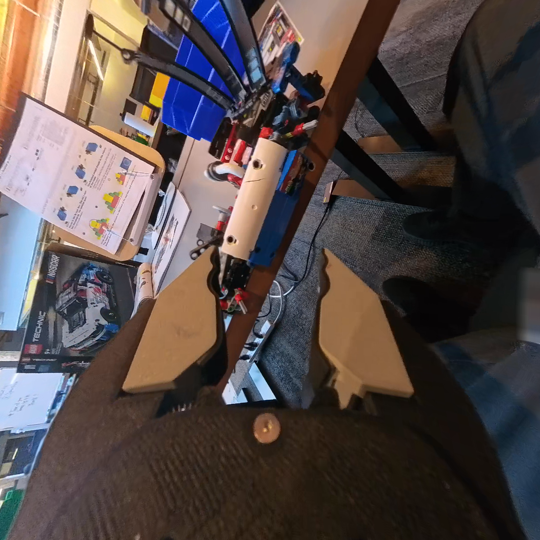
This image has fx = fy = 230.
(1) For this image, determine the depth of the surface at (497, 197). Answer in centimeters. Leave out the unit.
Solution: 40.1
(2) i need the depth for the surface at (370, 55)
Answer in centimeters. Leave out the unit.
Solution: 21.2
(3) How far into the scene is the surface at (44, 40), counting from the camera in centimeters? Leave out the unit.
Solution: 420.2
